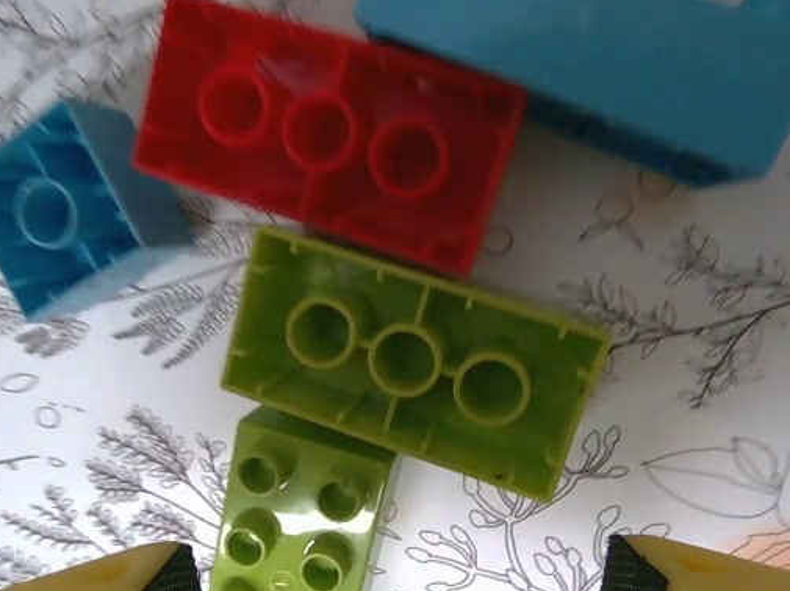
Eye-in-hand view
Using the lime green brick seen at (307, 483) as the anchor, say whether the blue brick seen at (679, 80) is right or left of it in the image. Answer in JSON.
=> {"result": "right"}
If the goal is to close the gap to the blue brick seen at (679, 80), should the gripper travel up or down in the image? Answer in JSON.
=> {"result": "up"}
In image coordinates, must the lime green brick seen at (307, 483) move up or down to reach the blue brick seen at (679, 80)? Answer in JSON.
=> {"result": "up"}
